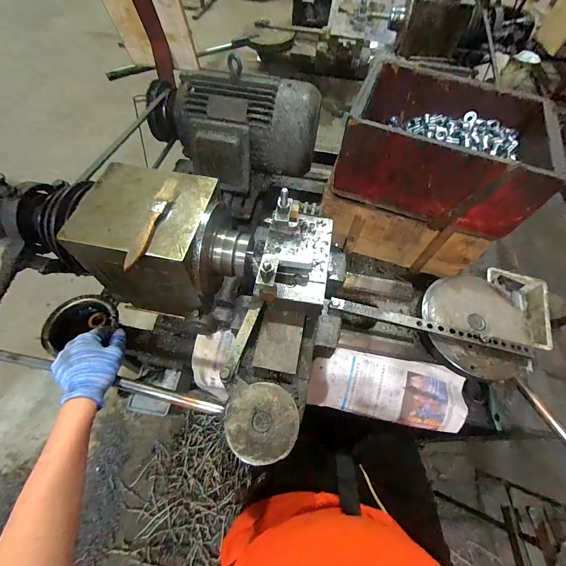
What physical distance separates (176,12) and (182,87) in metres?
0.227

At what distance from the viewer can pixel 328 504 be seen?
46.0 cm

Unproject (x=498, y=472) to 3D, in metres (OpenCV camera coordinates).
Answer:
(0.855, 0.753, 1.148)

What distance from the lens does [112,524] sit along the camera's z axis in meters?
1.016

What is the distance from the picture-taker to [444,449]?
3.832ft

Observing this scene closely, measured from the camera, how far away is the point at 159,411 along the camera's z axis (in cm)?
61.1

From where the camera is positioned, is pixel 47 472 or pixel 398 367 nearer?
pixel 47 472

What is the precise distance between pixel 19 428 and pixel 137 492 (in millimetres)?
515

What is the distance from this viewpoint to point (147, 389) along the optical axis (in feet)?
1.382

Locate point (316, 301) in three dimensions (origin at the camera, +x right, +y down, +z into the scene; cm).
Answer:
(5.3, 2.8, 45.0)

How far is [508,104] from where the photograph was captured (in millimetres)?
565

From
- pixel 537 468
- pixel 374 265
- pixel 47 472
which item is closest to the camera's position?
pixel 47 472

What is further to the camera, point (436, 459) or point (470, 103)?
point (436, 459)

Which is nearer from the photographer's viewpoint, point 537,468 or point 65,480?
point 65,480

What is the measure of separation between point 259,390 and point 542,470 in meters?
1.322

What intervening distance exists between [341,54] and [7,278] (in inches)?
43.59

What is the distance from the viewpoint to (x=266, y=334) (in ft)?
1.527

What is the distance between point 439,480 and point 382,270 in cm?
97.4

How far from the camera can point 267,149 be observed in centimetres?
61.9

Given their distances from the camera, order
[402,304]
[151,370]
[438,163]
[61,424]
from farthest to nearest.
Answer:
[151,370] → [402,304] → [438,163] → [61,424]

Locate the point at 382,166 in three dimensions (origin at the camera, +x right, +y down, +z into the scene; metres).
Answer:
(0.178, -0.209, 0.518)

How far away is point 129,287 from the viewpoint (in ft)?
1.538

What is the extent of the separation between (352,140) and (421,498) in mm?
668
